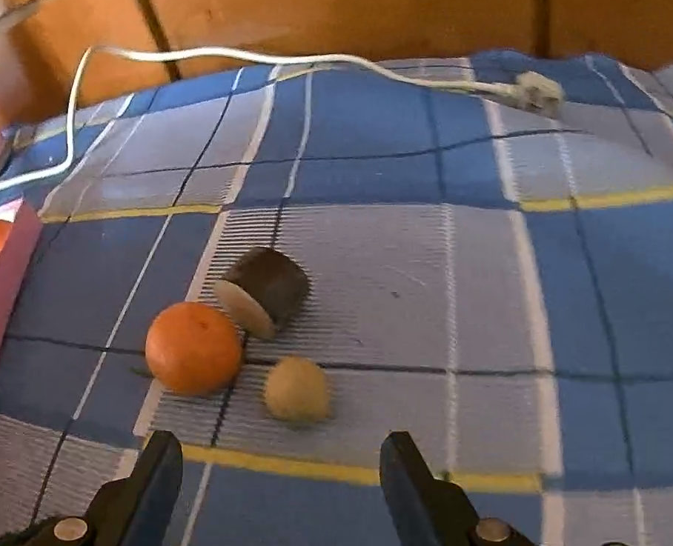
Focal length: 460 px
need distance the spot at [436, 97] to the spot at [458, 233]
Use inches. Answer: 4
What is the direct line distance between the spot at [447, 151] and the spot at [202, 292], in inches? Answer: 7
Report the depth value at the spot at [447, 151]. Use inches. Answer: 11
